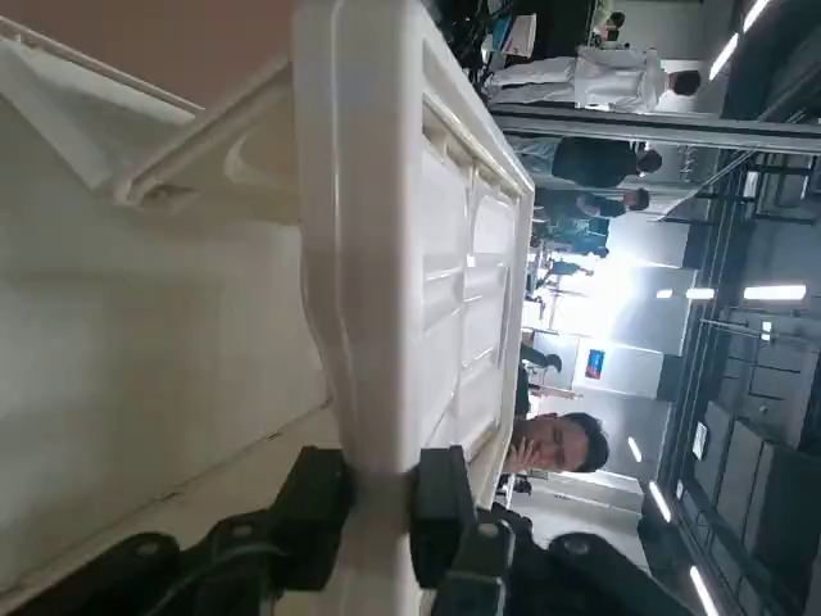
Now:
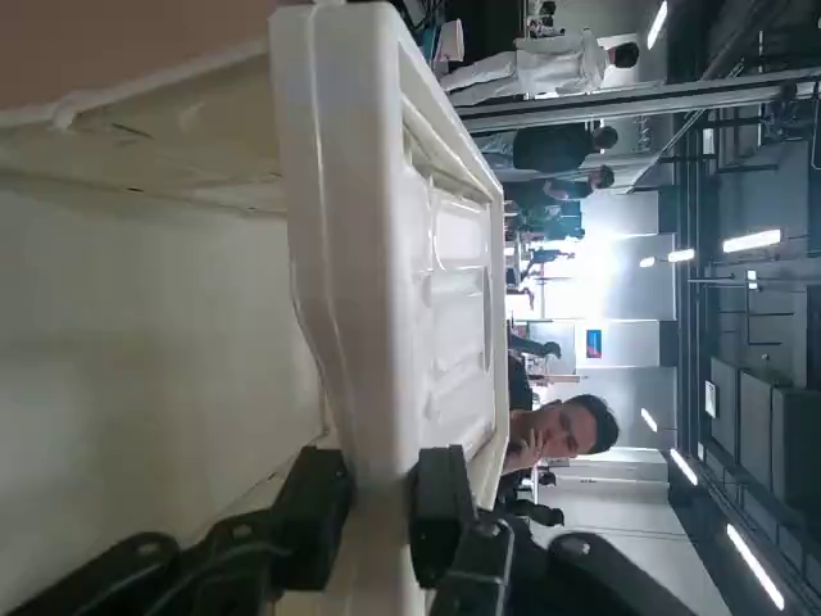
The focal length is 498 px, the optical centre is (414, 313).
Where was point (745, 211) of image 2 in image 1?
[774, 261]
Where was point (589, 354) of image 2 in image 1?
[588, 374]
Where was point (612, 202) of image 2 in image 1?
[641, 227]
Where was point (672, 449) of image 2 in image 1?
[652, 482]
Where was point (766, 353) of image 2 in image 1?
[765, 406]
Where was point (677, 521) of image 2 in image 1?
[642, 552]
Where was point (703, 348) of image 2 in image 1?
[703, 389]
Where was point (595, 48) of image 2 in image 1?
[657, 69]
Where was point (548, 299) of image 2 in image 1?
[558, 312]
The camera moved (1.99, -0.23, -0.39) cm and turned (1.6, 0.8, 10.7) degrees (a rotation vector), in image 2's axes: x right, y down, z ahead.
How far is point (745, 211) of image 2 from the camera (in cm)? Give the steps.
Match in image 1: (774, 261)
Lens distortion: small
With the camera's turn undone = (774, 261) rotated by (-1.6, -0.8, -10.7) degrees = (748, 211)
Shift in x = 748 - 745 = 3 px, too small to triangulate
Depth ~ 548.6 cm
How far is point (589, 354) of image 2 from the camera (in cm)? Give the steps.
Match in image 1: (588, 374)
Lens distortion: small
With the camera's turn undone = (588, 374) rotated by (-1.6, -0.8, -10.7) degrees = (590, 355)
Shift in x = 590 - 589 = 1 px, too small to triangulate
Depth ~ 651.5 cm
